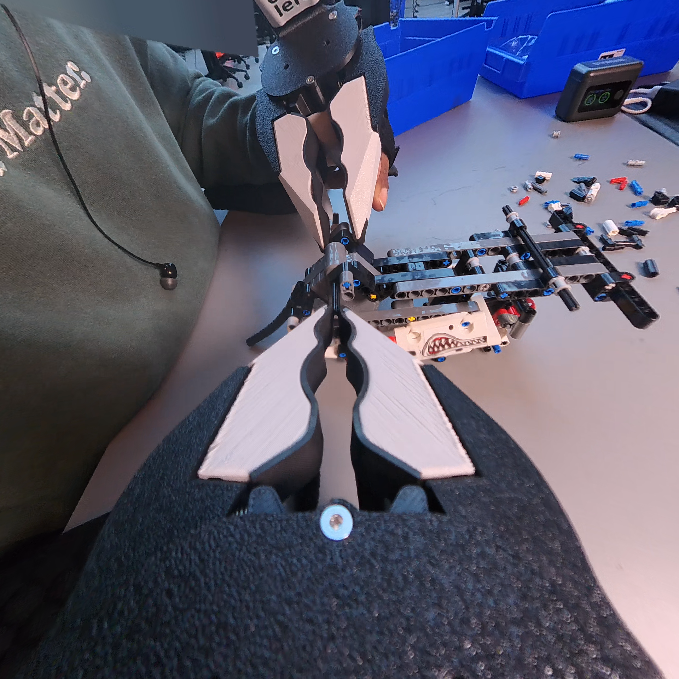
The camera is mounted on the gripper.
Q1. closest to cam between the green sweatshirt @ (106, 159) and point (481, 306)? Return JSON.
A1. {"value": "point (481, 306)"}

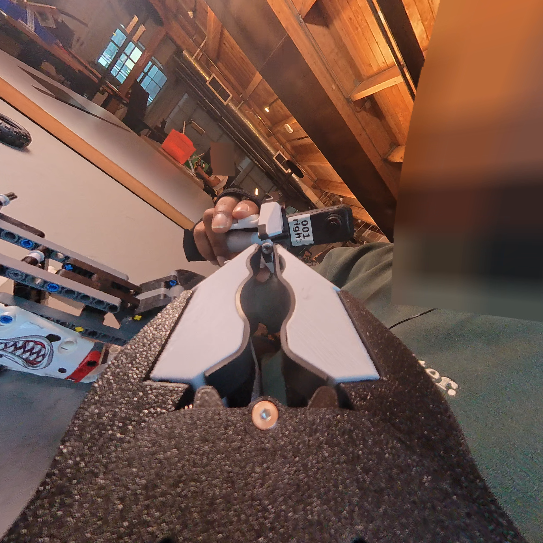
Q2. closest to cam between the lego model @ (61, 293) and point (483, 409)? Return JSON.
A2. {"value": "lego model @ (61, 293)"}

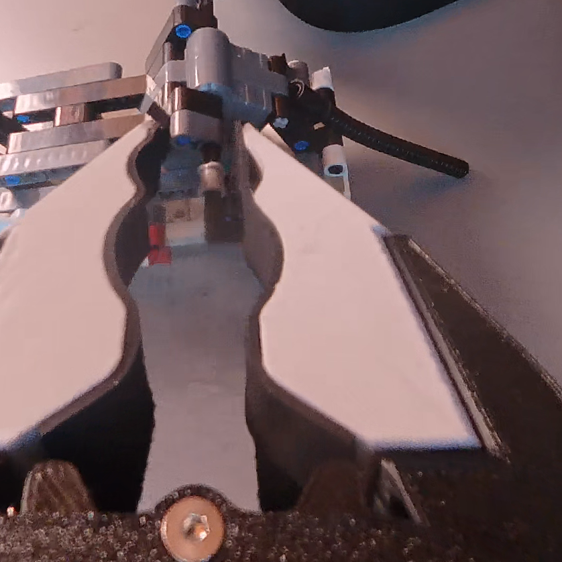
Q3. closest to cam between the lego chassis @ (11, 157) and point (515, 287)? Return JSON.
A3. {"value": "lego chassis @ (11, 157)"}

